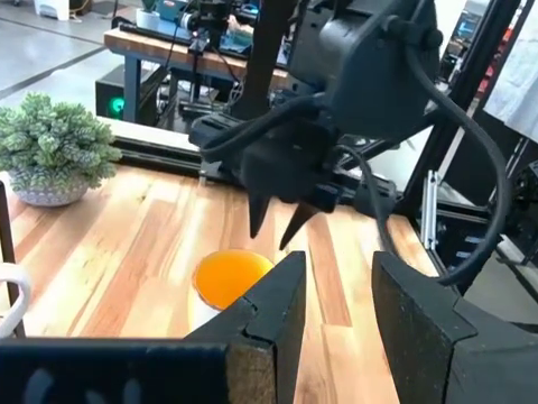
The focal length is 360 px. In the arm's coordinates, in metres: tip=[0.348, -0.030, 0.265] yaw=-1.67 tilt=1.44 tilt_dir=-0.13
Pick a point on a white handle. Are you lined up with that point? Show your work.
White handle: at (10, 273)
Going straight down, the gripper lands: below the image
Gap right in the image ≈ -0.182 m
Gap up in the image ≈ 0.097 m
Image right, in the arm's axes = (cos(yaw), sin(yaw)) = (cos(-1.67), sin(-1.67)) = (-0.099, -0.995)
Image up, in the arm's axes = (-sin(yaw), cos(yaw)) = (0.995, -0.099)
Move = gap right × image right + gap up × image up = -0.182 × (-0.099, -0.995) + 0.097 × (0.995, -0.099) = (0.115, 0.171) m
New position = tip + move = (0.348, -0.030) + (0.115, 0.171) = (0.463, 0.141) m
Distance to move = √(0.115² + 0.171²) = 0.206 m
Lined up (within 0.02 m)? 0.206 ≥ 0.02, so no
